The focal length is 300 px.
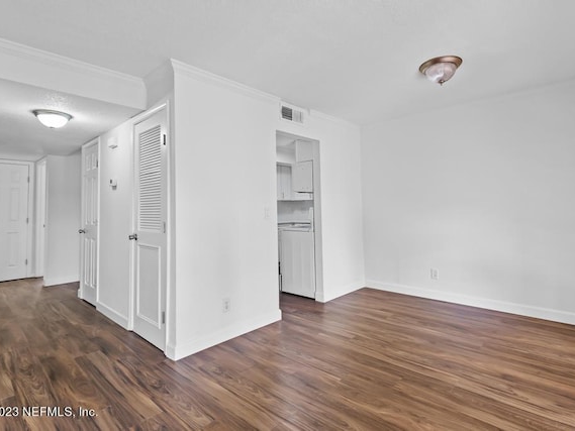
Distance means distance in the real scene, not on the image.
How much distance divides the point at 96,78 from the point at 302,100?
1.95m

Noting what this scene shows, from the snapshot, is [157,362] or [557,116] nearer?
[157,362]

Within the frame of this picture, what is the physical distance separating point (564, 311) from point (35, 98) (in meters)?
5.20

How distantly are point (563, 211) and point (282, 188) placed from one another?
12.1 feet

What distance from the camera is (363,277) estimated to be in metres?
4.53

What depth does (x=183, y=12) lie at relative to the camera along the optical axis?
1.90 m

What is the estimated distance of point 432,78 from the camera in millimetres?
2608

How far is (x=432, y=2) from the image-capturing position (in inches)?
71.1

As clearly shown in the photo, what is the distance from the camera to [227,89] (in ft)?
9.47

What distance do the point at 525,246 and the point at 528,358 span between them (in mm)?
1388

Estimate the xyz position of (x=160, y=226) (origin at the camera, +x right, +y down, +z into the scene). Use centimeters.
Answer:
(-111, 10, 274)

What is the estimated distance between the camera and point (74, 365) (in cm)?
242

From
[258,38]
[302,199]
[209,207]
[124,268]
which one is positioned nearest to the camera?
[258,38]

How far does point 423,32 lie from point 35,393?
3572 millimetres

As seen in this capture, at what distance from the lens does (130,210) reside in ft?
10.2

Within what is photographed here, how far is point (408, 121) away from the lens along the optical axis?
4.06 meters

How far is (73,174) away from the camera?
5331 mm

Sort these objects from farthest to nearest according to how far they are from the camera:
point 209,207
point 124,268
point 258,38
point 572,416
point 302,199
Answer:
point 302,199 → point 124,268 → point 209,207 → point 258,38 → point 572,416

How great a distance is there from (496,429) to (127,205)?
3396mm

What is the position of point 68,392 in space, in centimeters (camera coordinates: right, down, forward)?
(-143, 116, 207)

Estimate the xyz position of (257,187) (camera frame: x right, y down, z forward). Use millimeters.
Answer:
(-304, -289, 3140)

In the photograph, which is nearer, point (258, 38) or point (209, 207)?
point (258, 38)

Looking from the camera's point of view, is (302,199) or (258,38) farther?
(302,199)
